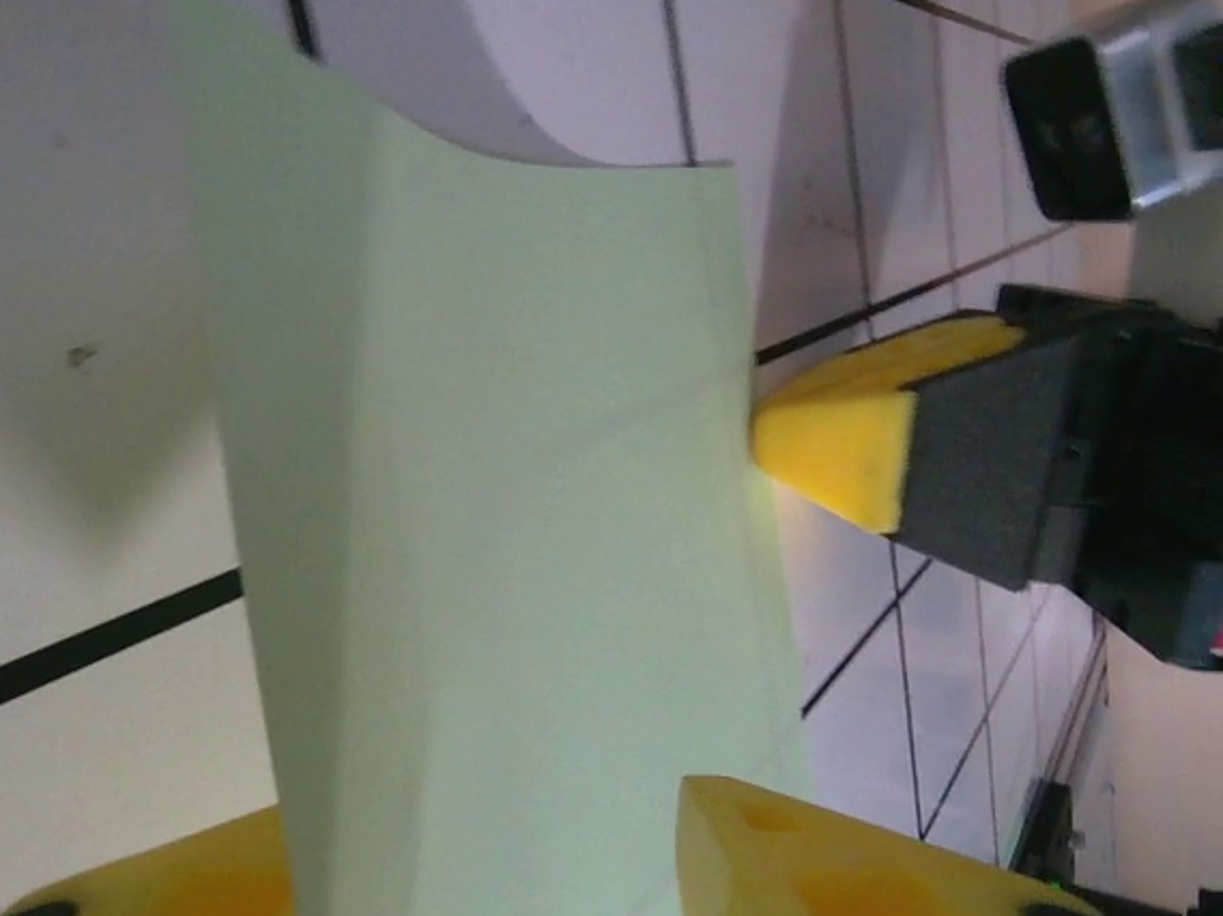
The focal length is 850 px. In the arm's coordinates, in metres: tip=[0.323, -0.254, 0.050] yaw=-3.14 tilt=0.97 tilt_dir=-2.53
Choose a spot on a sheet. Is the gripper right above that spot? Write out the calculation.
Sheet: pixel (493, 523)
Where the gripper would land: (324, 754)
Offset right in the image ≈ 0.032 m
Offset up in the image ≈ 0.033 m
Image right, in the arm's axes = (cos(yaw), sin(yaw)) = (cos(-3.14), sin(-3.14)) = (-1.000, -0.002)
Image up, in the arm's axes = (-sin(yaw), cos(yaw)) = (0.002, -1.000)
Move = offset right * image right + offset up * image up = 0.032 * (-1.000, -0.002) + 0.033 * (0.002, -1.000) = (-0.032, -0.033) m
Goal = tip + move = (0.323, -0.254) + (-0.032, -0.033) = (0.291, -0.287) m
Length of the move = sqrt((-0.032)^2 + (-0.033)^2) = 0.046 m
Lined up (within 0.02 m)? 0.046 >= 0.02, so no
